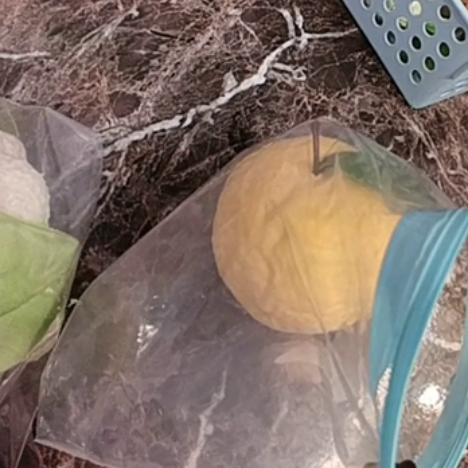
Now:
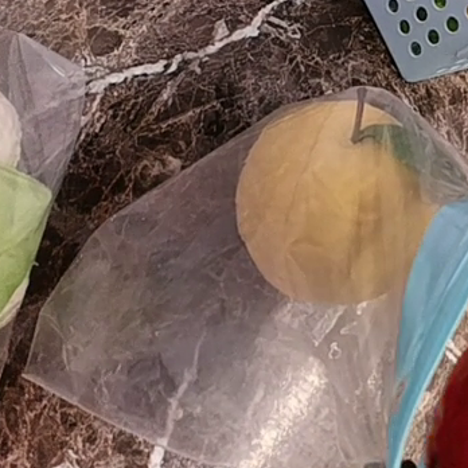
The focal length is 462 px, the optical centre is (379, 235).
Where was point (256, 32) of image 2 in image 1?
[262, 80]
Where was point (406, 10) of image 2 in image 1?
[402, 40]
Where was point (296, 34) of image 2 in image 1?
[301, 76]
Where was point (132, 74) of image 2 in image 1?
[151, 131]
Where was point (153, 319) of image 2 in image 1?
[182, 345]
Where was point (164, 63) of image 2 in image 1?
[180, 118]
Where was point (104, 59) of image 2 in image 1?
[125, 120]
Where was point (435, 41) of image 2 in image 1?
[431, 67]
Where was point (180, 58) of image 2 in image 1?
[194, 112]
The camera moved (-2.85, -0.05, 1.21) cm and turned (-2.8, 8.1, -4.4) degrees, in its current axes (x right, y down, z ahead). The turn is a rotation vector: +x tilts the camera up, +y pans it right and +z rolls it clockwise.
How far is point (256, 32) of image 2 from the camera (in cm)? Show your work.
In image 1: (262, 80)
Lens distortion: too large to triangulate
Estimated depth ~ 21.7 cm
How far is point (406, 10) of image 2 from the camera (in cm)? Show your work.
In image 1: (402, 40)
Lens distortion: too large to triangulate
Estimated depth ~ 24.1 cm
